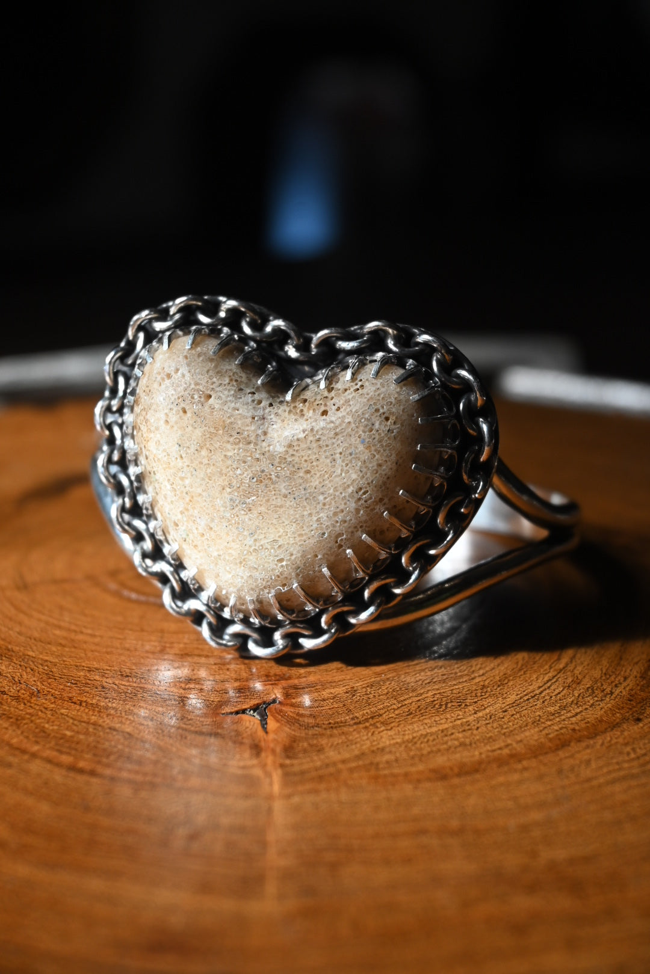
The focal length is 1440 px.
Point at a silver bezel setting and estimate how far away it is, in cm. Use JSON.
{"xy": [297, 370], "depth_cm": 14.6}
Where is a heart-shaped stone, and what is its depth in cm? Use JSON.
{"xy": [277, 472], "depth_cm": 14.1}
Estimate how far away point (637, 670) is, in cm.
14.0
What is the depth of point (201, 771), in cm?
12.7
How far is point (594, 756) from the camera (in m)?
0.128
